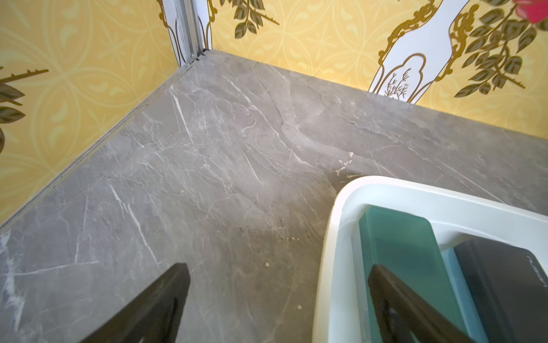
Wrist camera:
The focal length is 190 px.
Q: Looking at this photo, what's the depth of the spot at (374, 217)? A rough figure will do. Reply in plain English.
A: Approximately 8 in.
Q: Looking at this photo, what's the depth of the spot at (322, 62)? A rough figure will do. Reply in plain English.
A: Approximately 19 in.
Q: Looking at this photo, what's the depth of the spot at (344, 208)? A rough figure will do. Reply in plain English.
A: Approximately 8 in.
Q: Looking at this photo, what's the depth of the spot at (221, 134)? A rough figure will do. Reply in plain English.
A: Approximately 13 in.
Q: Looking at this photo, what's the depth of the spot at (307, 167)? A rough figure will do. Reply in plain English.
A: Approximately 12 in.
